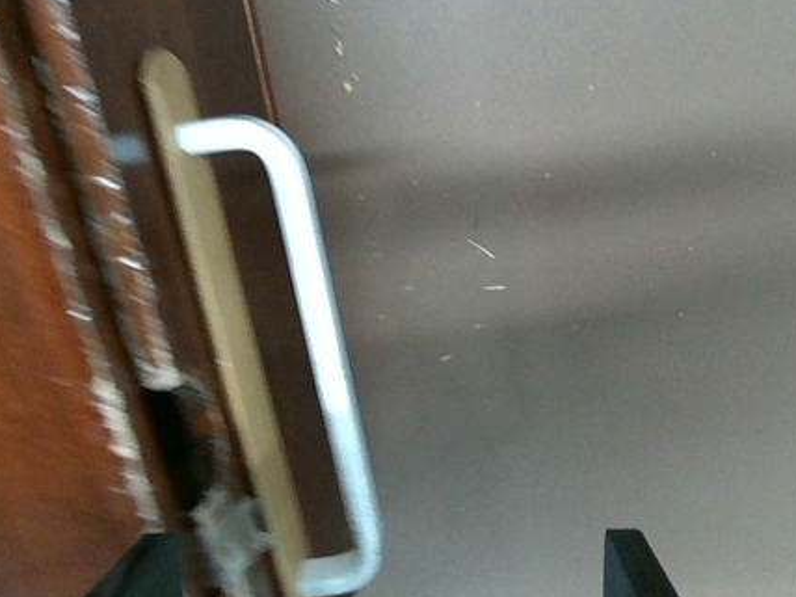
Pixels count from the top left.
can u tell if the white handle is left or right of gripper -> Left
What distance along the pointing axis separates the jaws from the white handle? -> Around 70 millimeters
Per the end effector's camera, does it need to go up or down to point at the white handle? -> Down
